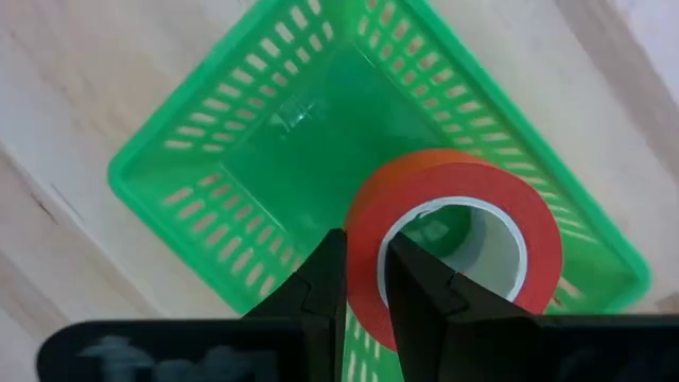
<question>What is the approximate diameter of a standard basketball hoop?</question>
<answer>A standard basketball hoop has an inner diameter of about 46 centimetres, or 18 inches.</answer>
<question>Which has the lower depth value, the spot at pixel (188, 312) or the spot at pixel (440, 288)?</question>
<answer>The spot at pixel (440, 288).</answer>
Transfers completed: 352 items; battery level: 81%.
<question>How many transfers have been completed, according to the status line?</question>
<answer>According to the status line, 352 items have been transferred.</answer>
<question>What is the depth value of the green basket at (265, 159)? Give it in centimeters.</question>
<answer>16.3 centimeters.</answer>
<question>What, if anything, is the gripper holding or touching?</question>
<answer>The gripper is holding a roll of red tape by its ring, with one finger inside the hole.</answer>
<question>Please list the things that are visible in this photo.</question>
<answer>The photo shows a roll of red tape, a green plastic basket, a dark gripper and a pale surface with a wood-like pattern.</answer>
<question>distance camera the spot at pixel (422, 225)
Give it in centimeters.</question>
<answer>16.6 centimeters.</answer>
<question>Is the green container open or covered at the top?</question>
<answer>The green container is open at the top.</answer>
<question>Which is closer to the camera if you compare the spot at pixel (498, 132) and the spot at pixel (271, 123)?</question>
<answer>The spot at pixel (498, 132).</answer>
